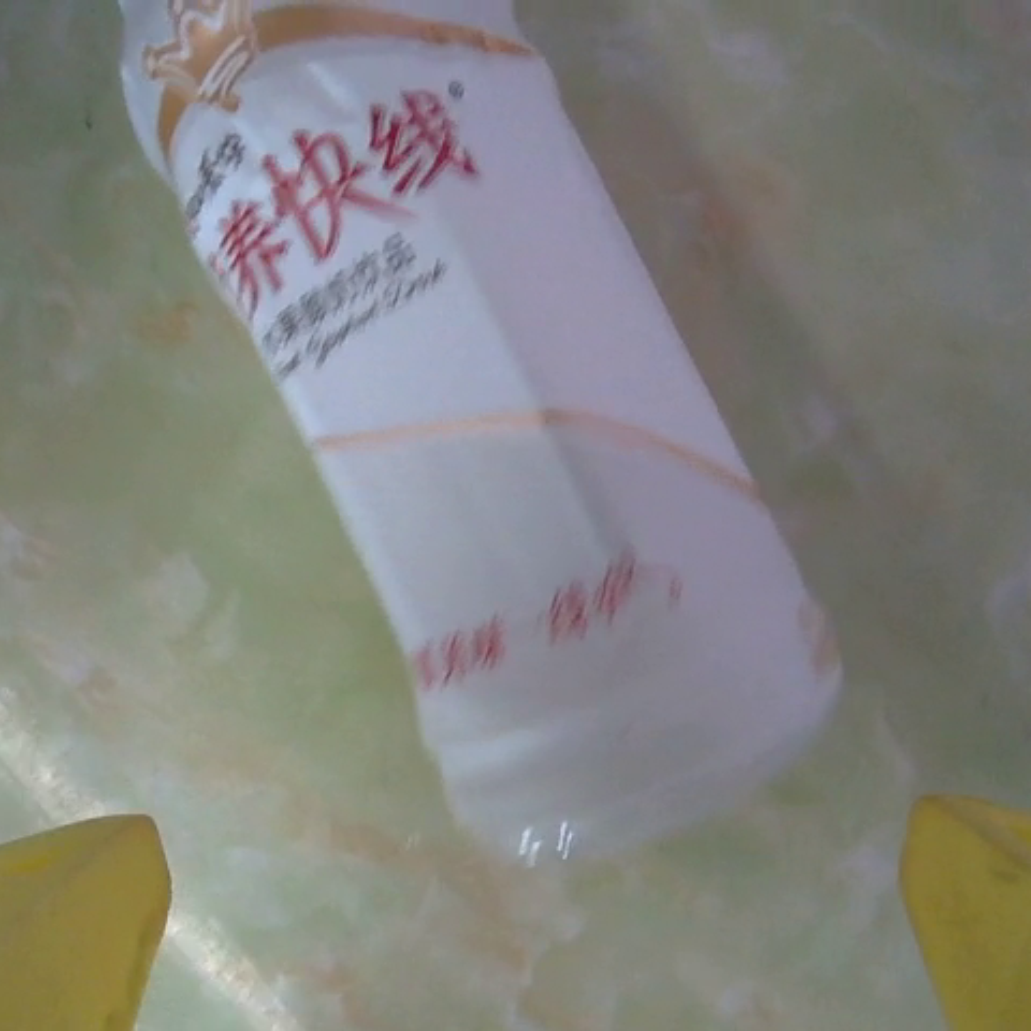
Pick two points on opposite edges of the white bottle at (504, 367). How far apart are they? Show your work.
Actual size ≈ 6.1 cm
Endpoints: (316, 455), (657, 296)
Size in the image = √((657 - 316)² + (455 - 296)²) = 376 px
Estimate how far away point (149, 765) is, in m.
0.175
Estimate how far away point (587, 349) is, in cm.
12.4
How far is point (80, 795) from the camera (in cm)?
17.4
